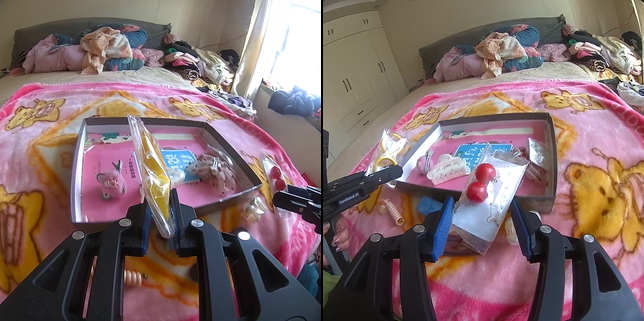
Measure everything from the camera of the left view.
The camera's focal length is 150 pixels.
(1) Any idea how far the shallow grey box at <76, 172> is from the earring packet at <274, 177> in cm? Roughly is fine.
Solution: about 26 centimeters
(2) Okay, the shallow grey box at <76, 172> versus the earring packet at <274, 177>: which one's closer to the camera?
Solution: the earring packet
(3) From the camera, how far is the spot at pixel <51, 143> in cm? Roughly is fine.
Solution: about 25 centimeters
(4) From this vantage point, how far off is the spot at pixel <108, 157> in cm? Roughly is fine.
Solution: about 26 centimeters
